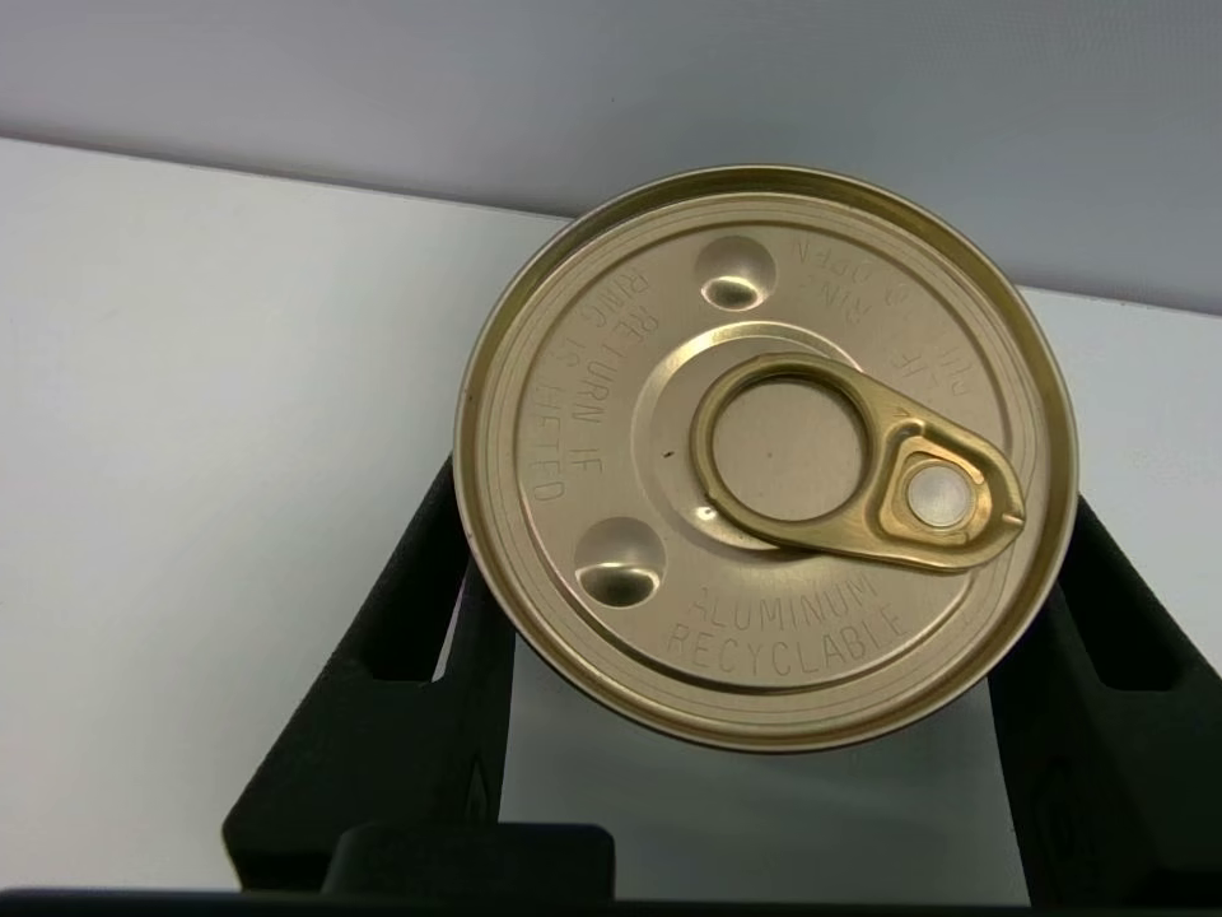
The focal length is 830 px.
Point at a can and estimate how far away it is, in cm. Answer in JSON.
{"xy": [768, 428], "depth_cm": 9.1}
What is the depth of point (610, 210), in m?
0.096
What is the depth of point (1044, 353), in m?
0.093
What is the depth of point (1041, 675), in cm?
9.0
